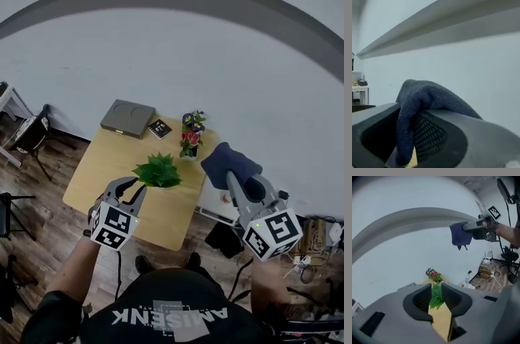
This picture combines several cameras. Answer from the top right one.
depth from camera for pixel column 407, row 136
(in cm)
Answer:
9.6 cm
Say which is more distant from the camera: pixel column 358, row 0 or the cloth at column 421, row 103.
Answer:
Pixel column 358, row 0
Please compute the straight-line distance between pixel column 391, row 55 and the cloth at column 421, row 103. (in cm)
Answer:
104.1 cm
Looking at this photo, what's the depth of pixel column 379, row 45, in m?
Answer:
1.197 m
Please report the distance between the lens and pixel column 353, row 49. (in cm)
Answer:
216.6 cm
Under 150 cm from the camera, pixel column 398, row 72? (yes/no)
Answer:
Yes
